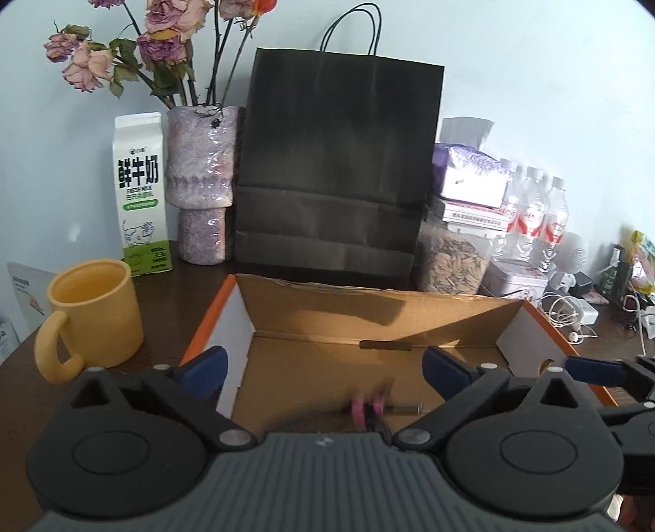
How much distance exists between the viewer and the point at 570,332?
0.366 metres

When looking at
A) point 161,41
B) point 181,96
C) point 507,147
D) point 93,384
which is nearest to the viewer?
point 93,384

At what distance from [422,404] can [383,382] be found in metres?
0.044

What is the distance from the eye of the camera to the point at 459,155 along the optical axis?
0.332 m

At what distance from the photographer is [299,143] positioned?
1.226 ft

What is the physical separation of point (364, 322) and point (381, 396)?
0.080m

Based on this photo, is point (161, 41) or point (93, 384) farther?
point (161, 41)

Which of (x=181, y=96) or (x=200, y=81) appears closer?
(x=181, y=96)

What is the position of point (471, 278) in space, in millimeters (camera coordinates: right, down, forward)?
(217, 8, 419)

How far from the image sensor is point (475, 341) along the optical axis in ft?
1.070

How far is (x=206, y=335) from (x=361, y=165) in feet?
0.938

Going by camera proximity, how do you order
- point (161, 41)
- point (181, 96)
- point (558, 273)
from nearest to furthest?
point (161, 41), point (181, 96), point (558, 273)

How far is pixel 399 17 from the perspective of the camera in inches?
14.02

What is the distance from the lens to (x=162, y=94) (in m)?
0.324

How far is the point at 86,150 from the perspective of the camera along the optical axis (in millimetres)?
474

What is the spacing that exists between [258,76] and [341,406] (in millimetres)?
396

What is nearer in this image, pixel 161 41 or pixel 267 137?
pixel 161 41

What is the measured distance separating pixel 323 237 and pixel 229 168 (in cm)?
16.5

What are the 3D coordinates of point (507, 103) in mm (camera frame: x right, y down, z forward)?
(316, -296, 402)

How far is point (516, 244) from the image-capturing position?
46.5cm

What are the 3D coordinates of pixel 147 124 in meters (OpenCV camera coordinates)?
(-0.243, -0.204, 0.331)

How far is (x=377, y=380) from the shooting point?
0.275 m

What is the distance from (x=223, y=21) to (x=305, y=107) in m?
0.171
